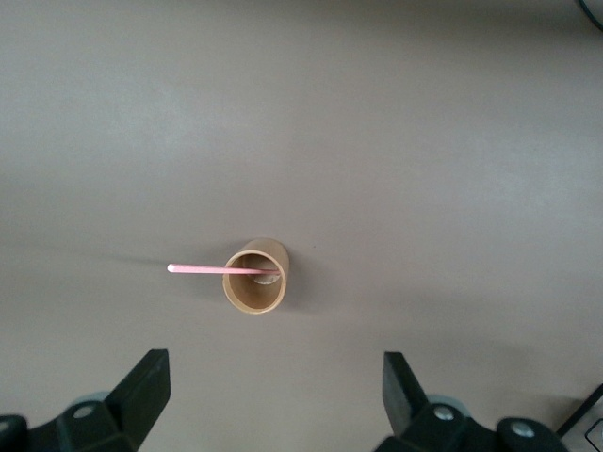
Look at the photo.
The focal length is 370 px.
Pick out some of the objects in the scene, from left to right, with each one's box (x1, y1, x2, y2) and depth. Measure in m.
- pink stick: [167, 264, 280, 275]; 0.371 m
- wooden cup: [222, 238, 289, 315]; 0.505 m

